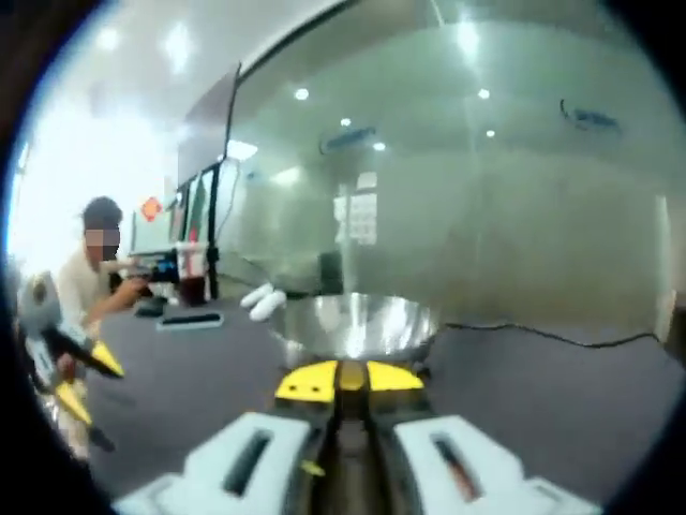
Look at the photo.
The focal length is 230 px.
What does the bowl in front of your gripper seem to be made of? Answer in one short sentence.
It seems to be made of shiny metal.
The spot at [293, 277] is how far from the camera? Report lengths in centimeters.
94.7
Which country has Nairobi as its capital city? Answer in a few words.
Kenya, in East Africa
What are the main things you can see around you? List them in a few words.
Bowl, white objects, dark tabletop, cable, seated person, grippers, glass wall
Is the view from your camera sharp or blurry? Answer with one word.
Blurry
